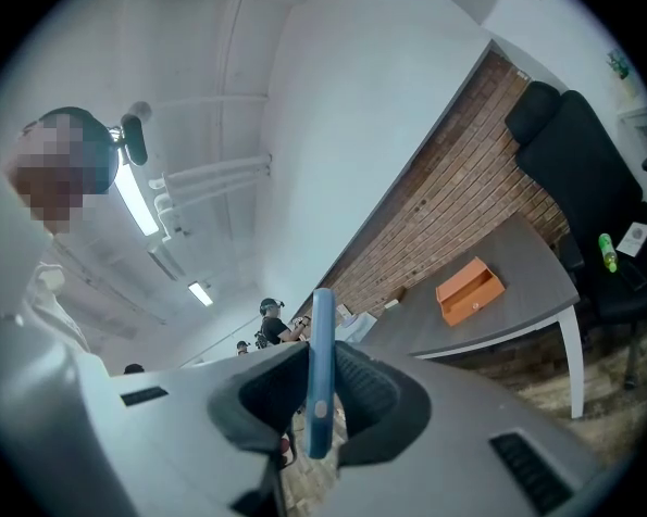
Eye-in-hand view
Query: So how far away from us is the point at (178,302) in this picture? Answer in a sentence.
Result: It's about 9.4 ft away.
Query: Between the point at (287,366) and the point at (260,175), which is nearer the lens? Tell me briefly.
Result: The point at (287,366).
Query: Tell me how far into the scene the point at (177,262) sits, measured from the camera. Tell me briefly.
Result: Roughly 7.0 ft.
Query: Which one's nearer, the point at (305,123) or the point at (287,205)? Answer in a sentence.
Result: Pretty sure it's the point at (305,123).
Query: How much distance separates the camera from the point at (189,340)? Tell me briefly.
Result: 10.5 ft from the camera.
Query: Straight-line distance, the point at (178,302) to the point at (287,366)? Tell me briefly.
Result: Around 14.3 ft.
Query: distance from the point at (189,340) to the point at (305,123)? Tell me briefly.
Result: Roughly 16.5 ft.
